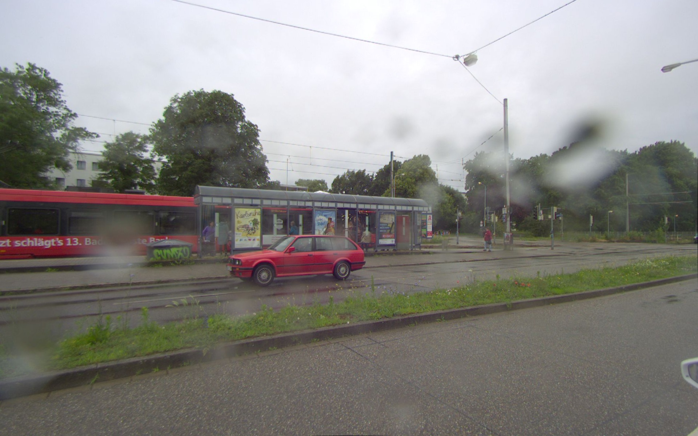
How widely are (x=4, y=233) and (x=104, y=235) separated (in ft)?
12.0

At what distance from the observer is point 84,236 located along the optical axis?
17.4m

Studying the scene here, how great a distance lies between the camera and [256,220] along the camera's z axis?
16.2 metres

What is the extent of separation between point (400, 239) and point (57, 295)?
57.0ft

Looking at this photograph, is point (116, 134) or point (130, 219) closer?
point (130, 219)

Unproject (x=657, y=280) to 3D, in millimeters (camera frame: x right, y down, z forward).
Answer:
(8090, 1525, 9473)

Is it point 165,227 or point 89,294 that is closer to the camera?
point 89,294

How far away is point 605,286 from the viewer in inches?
323

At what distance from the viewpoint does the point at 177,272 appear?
12030 millimetres

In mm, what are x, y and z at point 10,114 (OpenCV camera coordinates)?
(-29675, -8837, 31137)

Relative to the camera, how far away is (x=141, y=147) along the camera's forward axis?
5271cm

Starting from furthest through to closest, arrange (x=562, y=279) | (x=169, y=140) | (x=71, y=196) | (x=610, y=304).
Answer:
1. (x=169, y=140)
2. (x=71, y=196)
3. (x=562, y=279)
4. (x=610, y=304)

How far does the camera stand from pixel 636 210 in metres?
69.1

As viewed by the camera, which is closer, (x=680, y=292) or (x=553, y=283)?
(x=553, y=283)

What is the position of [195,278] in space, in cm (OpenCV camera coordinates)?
(-490, 175, 1122)

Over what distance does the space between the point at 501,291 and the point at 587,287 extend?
2335mm

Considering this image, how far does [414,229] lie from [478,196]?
168 ft

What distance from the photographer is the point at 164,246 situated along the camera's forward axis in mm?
14169

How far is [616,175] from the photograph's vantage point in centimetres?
6522

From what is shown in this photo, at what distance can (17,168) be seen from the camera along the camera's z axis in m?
33.2

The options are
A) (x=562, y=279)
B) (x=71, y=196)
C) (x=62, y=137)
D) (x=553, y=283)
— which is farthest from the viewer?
(x=62, y=137)

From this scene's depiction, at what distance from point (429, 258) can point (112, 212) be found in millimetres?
16143

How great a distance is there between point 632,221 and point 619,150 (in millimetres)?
14255
